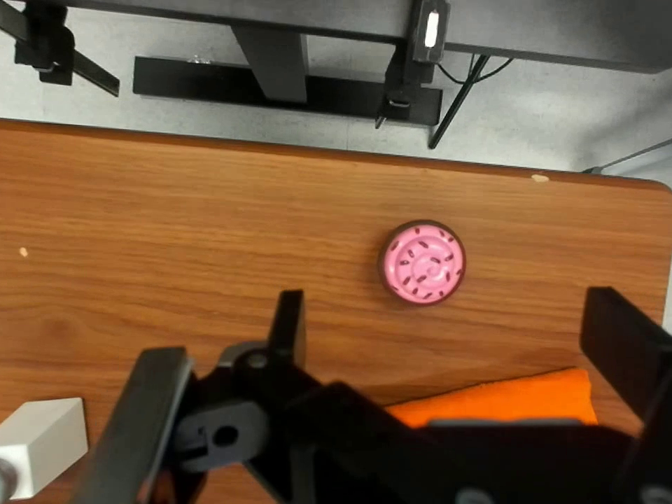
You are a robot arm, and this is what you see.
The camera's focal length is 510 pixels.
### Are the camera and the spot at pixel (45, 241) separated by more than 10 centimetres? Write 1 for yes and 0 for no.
1

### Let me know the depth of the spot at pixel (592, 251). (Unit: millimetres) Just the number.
322

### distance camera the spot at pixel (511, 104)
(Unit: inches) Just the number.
41.0

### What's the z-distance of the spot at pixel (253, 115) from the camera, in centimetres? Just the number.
101.7

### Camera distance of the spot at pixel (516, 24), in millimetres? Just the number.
323

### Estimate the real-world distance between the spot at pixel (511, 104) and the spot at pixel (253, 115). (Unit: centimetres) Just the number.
52.3

